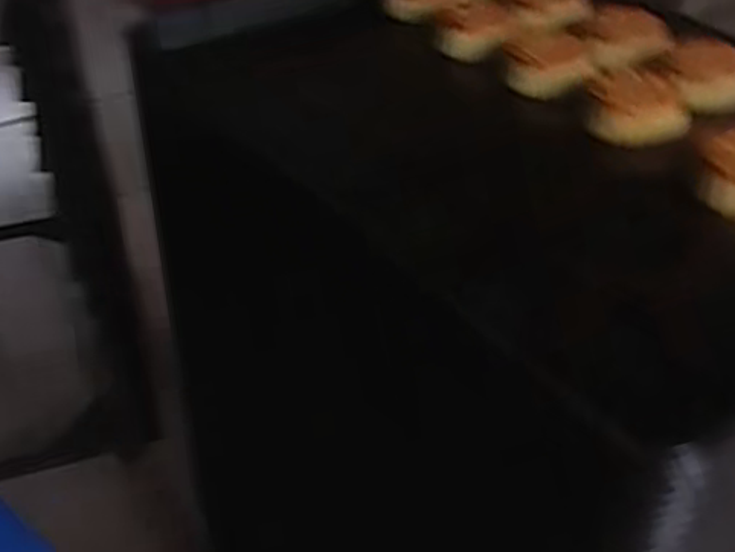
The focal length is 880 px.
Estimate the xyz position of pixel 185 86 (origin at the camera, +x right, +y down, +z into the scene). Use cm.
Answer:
(-16.5, -17.4, 82.0)

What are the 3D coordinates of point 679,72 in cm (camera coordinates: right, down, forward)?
(24.5, -16.0, 67.6)

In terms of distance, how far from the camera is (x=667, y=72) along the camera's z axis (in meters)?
0.675

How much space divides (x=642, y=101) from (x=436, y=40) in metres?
0.204

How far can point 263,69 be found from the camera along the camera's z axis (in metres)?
0.821

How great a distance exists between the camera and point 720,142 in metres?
0.558

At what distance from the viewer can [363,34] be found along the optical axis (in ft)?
2.675

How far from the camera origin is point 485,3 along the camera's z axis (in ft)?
2.583

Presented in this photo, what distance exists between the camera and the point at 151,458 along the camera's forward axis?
5.626ft

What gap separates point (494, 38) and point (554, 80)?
0.078 m

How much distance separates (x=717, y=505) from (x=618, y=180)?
31.3cm

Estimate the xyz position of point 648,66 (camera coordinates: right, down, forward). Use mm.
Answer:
(221, -165, 676)

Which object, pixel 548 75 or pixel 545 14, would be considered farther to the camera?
pixel 545 14

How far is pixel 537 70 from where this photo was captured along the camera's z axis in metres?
0.692

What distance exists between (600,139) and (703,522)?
1.239ft

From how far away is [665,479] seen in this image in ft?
1.277

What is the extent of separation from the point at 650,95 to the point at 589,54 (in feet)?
0.325

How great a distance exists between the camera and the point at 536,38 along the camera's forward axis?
0.728 m

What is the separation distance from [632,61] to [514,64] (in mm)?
96
